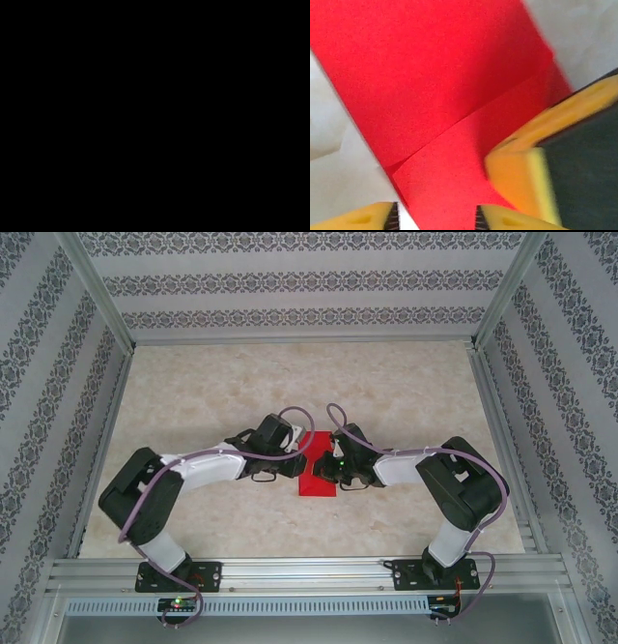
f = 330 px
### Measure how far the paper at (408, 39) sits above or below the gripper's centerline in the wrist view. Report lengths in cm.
Up: 3.4 cm.

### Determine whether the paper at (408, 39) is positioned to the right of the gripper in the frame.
No.

